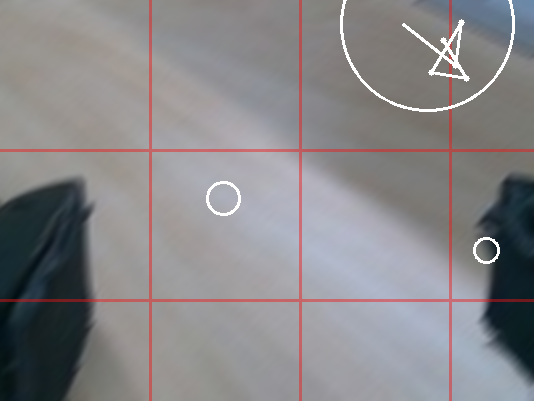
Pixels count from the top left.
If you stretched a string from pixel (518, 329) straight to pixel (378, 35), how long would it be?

I'd say 18.6 cm.

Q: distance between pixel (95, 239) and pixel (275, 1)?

It comes to 12.0 cm.

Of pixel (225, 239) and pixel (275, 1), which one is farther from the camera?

pixel (275, 1)

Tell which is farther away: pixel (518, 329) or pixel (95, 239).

Pixel (95, 239), it's more distant.

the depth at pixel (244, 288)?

Its depth is about 20.8 cm.

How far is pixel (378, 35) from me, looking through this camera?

Roughly 26.3 cm.

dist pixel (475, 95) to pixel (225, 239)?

Around 9.5 cm.

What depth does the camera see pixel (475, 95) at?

The depth is 24.0 cm.

